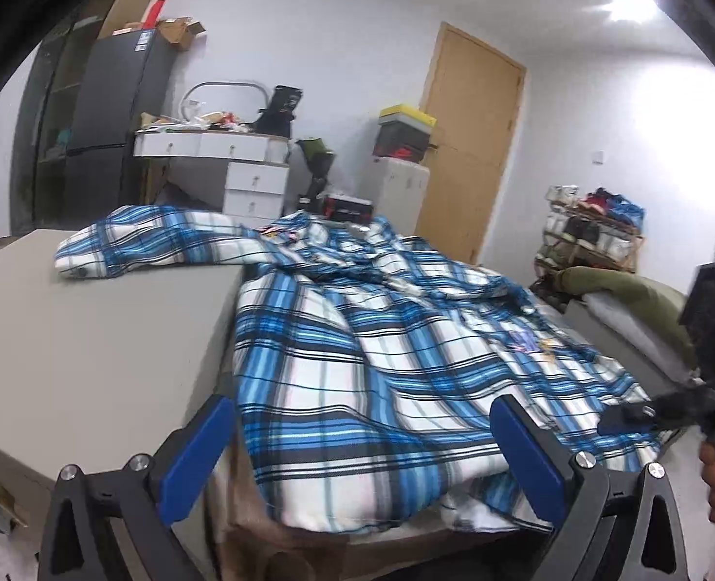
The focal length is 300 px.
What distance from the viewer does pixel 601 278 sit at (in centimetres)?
49.0

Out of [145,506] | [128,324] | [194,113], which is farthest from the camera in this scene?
[194,113]

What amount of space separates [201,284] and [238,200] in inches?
58.11

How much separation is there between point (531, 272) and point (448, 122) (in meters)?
1.335

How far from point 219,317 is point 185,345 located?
4.2cm

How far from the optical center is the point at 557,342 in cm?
43.5

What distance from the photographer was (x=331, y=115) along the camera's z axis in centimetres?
184.5

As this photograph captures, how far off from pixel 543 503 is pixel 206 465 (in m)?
0.103

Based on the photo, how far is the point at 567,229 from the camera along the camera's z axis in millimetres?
1409

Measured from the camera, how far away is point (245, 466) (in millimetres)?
132

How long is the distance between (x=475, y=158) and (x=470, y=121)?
0.328m

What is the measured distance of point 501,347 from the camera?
0.362 meters

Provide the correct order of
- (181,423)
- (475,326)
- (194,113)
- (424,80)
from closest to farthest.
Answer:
(181,423) → (475,326) → (194,113) → (424,80)

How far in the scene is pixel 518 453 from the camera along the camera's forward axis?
79 mm

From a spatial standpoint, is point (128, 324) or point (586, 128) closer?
point (128, 324)

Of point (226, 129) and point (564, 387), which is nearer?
point (564, 387)

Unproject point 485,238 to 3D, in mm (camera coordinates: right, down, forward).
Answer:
(1160, -490, 2566)

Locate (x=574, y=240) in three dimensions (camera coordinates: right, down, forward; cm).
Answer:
(120.5, -30.5, 135.6)

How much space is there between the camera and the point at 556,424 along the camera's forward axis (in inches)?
9.02

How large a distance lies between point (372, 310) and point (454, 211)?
228.9 cm

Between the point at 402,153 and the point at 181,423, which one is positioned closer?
the point at 181,423

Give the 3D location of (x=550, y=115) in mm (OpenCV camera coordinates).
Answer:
(1579, -1496, 1810)

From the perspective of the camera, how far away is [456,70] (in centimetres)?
187.2
